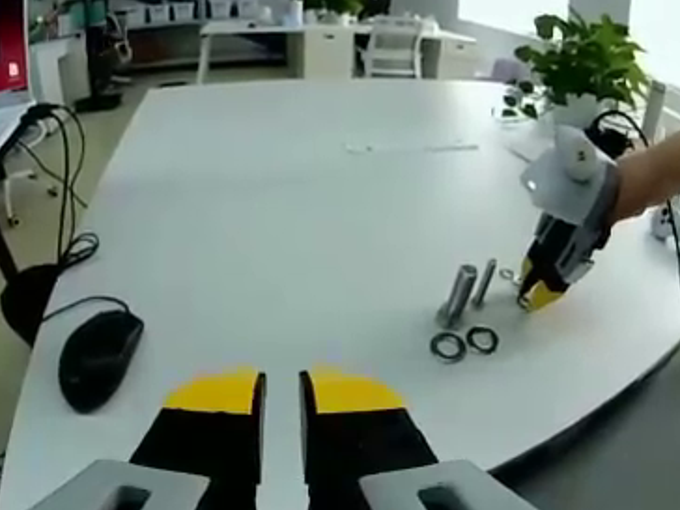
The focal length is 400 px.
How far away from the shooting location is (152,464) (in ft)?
0.218

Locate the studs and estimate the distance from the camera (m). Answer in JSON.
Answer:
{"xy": [460, 297], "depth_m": 0.372}

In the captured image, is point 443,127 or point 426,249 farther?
point 443,127

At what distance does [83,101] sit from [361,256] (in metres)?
3.879

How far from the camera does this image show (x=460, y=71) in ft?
9.602

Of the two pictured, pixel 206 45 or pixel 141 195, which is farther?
pixel 206 45

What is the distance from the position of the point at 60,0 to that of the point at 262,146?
432.6 cm

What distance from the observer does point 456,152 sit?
76.0 centimetres

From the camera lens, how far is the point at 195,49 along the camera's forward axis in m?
4.292

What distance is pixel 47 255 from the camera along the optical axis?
5.139 ft

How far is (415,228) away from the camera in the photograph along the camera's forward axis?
531 mm

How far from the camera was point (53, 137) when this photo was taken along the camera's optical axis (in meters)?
2.655

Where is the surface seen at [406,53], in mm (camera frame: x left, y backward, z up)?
(-580, -2849, 1576)

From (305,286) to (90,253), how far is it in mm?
271

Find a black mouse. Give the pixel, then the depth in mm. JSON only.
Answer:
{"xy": [99, 361], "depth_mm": 277}

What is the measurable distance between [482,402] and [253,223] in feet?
1.167

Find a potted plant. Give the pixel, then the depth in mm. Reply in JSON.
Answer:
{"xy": [578, 70], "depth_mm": 832}

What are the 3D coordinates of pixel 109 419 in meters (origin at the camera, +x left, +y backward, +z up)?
(0.181, -0.267, -0.144)

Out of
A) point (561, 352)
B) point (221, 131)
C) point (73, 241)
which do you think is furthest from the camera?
point (221, 131)

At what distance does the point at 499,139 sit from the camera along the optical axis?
0.856 m
